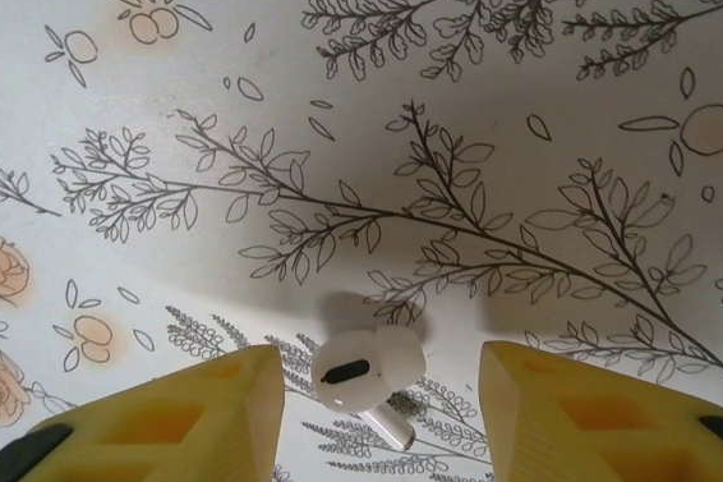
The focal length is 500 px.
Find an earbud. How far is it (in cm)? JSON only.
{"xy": [362, 367], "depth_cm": 9.5}
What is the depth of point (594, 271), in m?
0.094
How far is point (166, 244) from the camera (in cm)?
10.1
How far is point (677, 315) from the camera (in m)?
0.096
